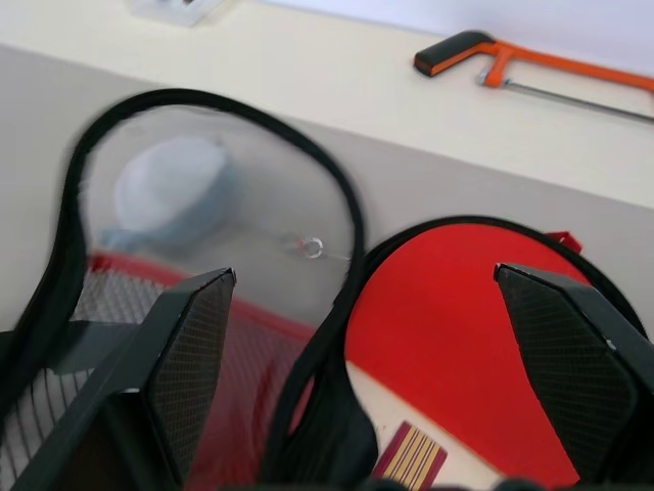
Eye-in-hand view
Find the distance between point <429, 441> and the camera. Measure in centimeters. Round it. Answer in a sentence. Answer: The depth of point <429, 441> is 20 centimeters.
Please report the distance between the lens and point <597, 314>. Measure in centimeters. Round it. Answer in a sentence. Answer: In camera coordinates, point <597, 314> has a depth of 7 centimeters.
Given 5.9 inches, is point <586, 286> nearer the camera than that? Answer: Yes
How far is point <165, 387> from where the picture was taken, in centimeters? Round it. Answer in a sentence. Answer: Point <165, 387> appears at a camera distance of 6 centimeters.
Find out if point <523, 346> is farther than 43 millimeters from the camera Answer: Yes
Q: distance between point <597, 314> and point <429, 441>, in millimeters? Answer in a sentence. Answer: A straight line from point <597, 314> to point <429, 441> would be 151 millimeters long.
